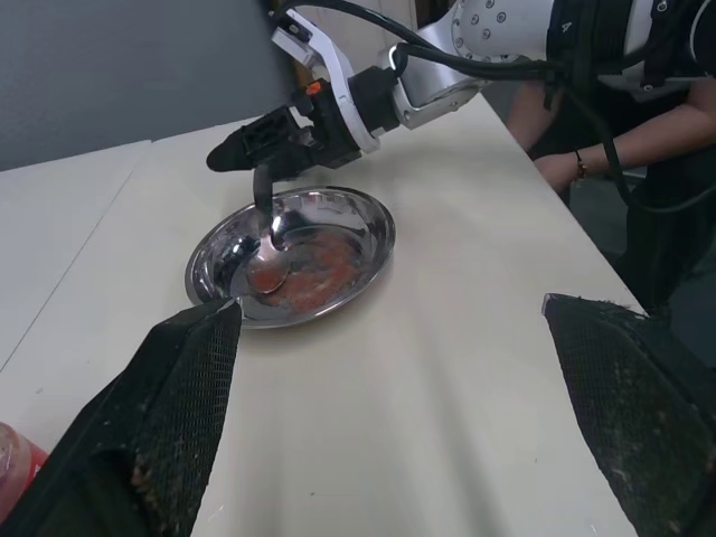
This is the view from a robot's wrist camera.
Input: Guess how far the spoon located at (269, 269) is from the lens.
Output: approximately 30.8 centimeters
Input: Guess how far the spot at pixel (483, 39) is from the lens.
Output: approximately 27.5 centimeters
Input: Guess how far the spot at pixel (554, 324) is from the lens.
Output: approximately 9.9 centimeters
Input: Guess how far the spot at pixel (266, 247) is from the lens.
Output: approximately 32.3 centimeters
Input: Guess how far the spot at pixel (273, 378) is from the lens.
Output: approximately 24.2 centimeters
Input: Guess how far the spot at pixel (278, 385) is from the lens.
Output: approximately 23.8 centimeters
